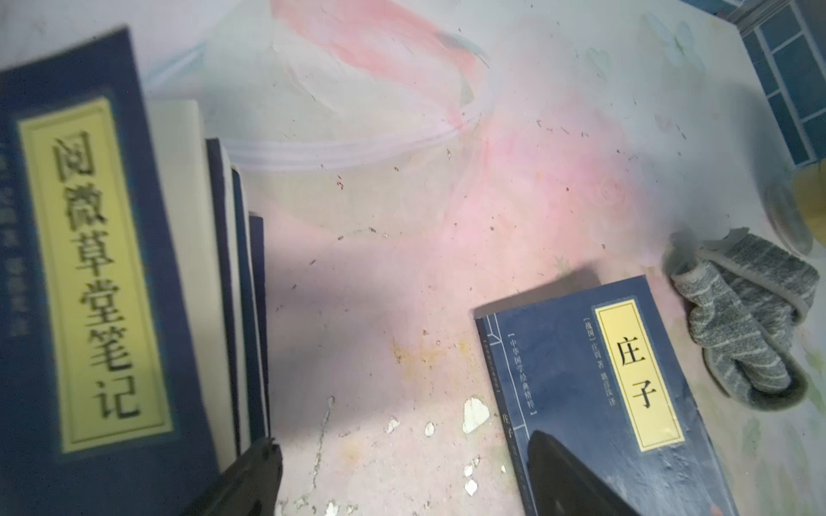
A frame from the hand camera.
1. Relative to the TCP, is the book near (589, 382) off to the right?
Yes
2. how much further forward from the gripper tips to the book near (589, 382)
Roughly 7.6 cm
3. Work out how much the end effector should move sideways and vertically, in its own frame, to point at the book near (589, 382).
12.1 cm to the right, then 5.6 cm down
